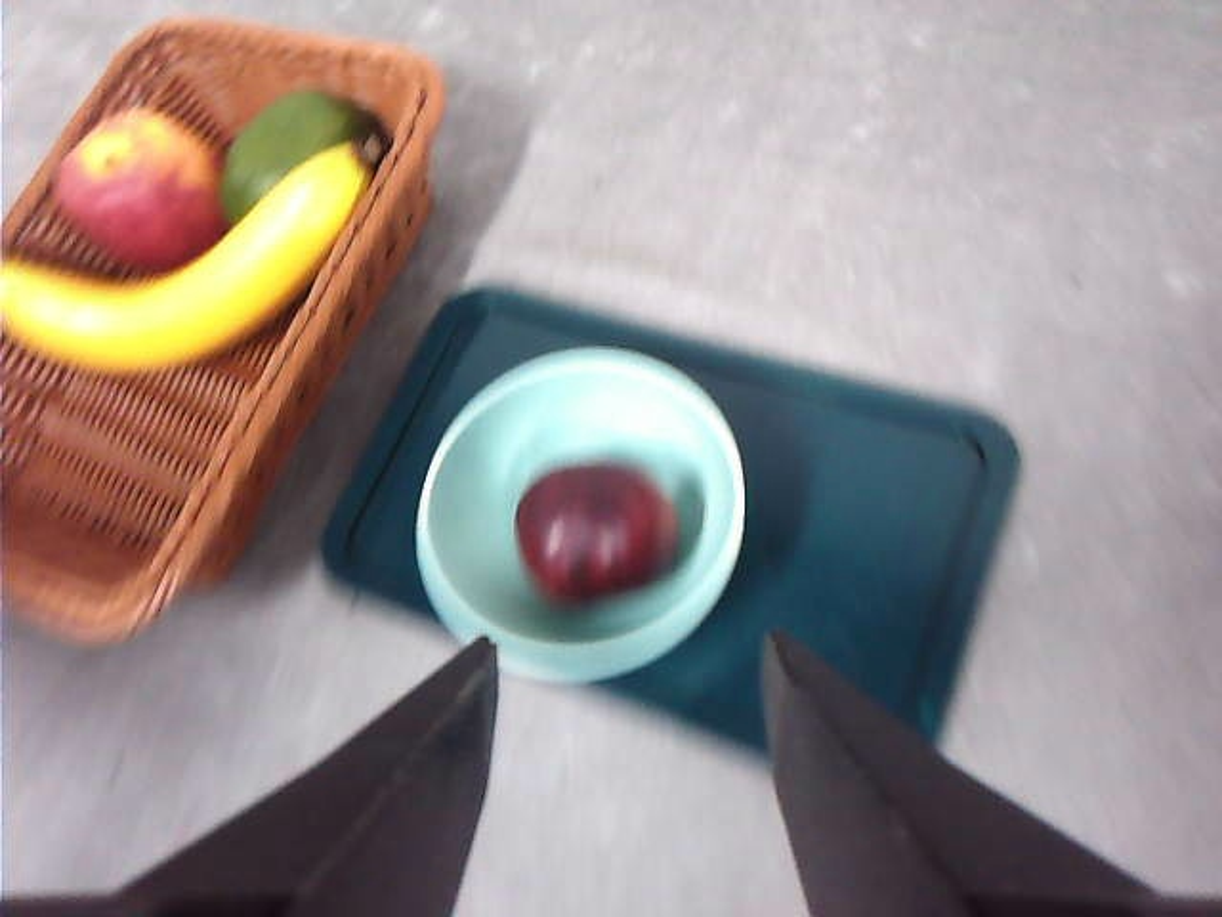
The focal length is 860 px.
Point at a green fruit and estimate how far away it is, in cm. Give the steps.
Location: (289, 140)
Edge pixels: (221, 182), (349, 102)
Size in the image = √((349 − 221)² + (182 − 102)²) = 151 px
Real size ≈ 7.1 cm
Depth = focal length × real size / size in the image = 860 × 7.1 / 151 = 40.4 cm
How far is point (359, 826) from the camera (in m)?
0.076
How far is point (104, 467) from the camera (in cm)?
41.7
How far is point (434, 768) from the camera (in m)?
0.093
